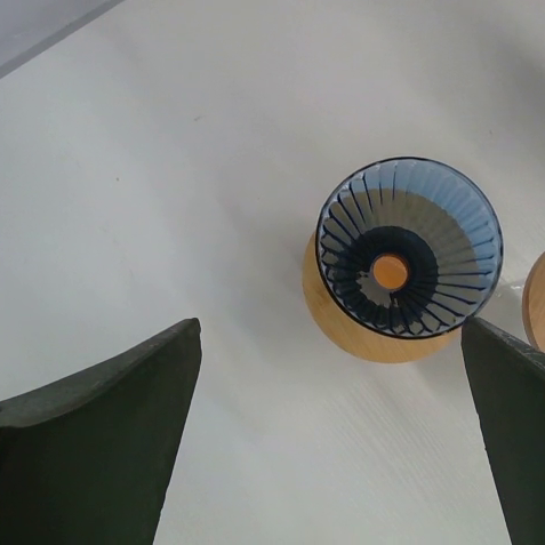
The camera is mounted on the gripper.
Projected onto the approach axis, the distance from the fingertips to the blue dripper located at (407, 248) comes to 4.7 inches.
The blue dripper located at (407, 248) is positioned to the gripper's right.
